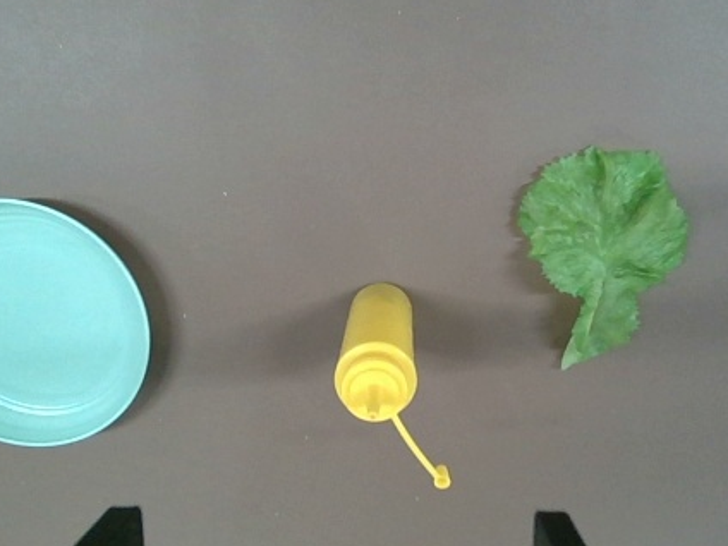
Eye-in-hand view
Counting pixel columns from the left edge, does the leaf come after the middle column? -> Yes
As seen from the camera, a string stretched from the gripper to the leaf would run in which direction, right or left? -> Right
